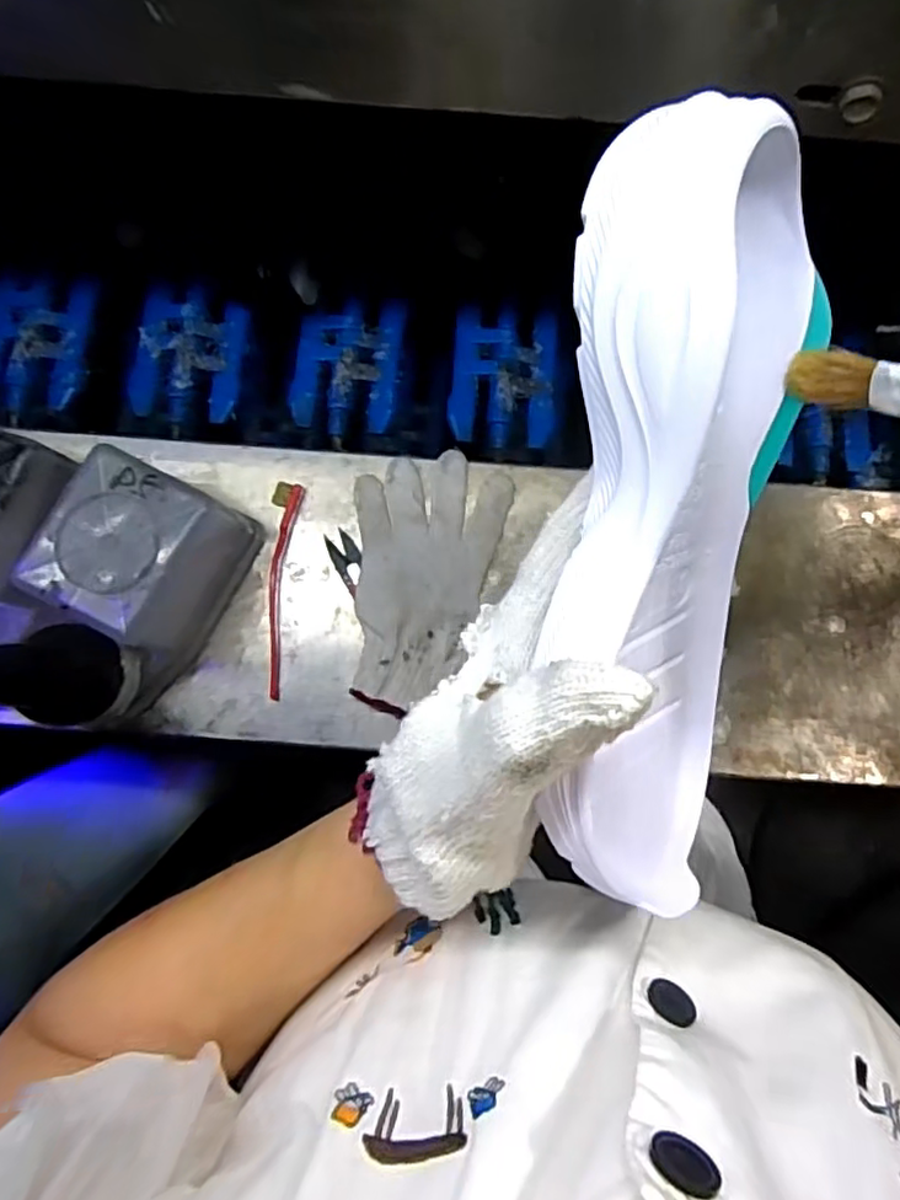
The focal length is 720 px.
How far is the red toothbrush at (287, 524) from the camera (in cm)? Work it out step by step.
Opposite edges: (295, 484), (269, 698)
Real size across the view ≈ 16.8 cm
Size in the image = √((295 − 269)² + (698 − 484)²) = 216 px
Depth = focal length × real size / size in the image = 720 × 16.8 / 216 = 56.0 cm
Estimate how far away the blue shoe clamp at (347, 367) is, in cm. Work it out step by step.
Opposite edges: (344, 307), (344, 446)
Real size across the view ≈ 12.3 cm
Size in the image = 446 − 307 = 139 px
Depth = focal length × real size / size in the image = 720 × 12.3 / 139 = 63.7 cm
